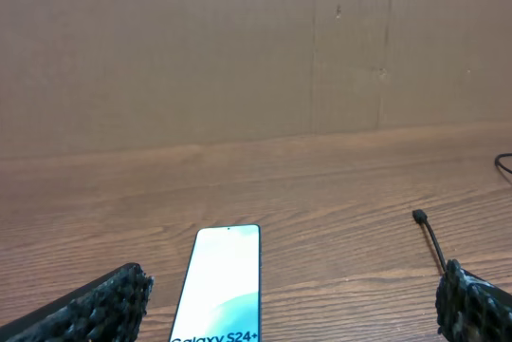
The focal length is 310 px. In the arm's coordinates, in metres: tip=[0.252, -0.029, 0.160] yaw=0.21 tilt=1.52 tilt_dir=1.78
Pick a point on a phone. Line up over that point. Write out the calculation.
Phone: pixel (225, 279)
Going straight down, the gripper lands: below the picture
Offset right in the picture ≈ -0.069 m
Offset up in the picture ≈ 0.146 m
Picture right, in the arm's axes = (cos(yaw), sin(yaw)) = (cos(0.21), sin(0.21)) = (0.978, 0.208)
Picture up, in the arm's axes = (-sin(yaw), cos(yaw)) = (-0.208, 0.978)
Move = offset right × picture right + offset up × picture up = -0.069 × (0.978, 0.208) + 0.146 × (-0.208, 0.978) = (-0.098, 0.128) m
Goal = tip + move = (0.252, -0.029) + (-0.098, 0.128) = (0.154, 0.099) m
Length of the move = √((-0.098)² + 0.128²) = 0.161 m
Lined up to begin with (within 0.02 m)? 0.161 ≥ 0.02, so no
